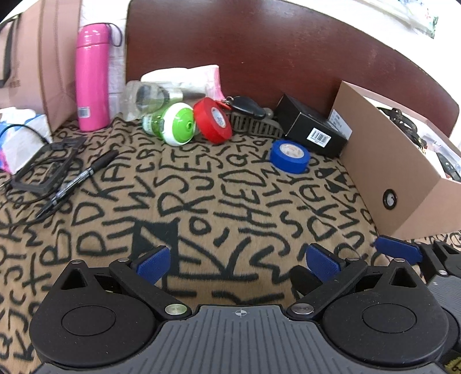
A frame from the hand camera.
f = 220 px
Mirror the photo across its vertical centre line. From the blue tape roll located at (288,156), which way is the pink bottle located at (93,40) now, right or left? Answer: right
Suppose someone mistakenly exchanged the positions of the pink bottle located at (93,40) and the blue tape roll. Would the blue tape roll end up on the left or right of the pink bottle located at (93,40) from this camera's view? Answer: left
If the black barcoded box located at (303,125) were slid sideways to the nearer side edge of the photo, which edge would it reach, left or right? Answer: right
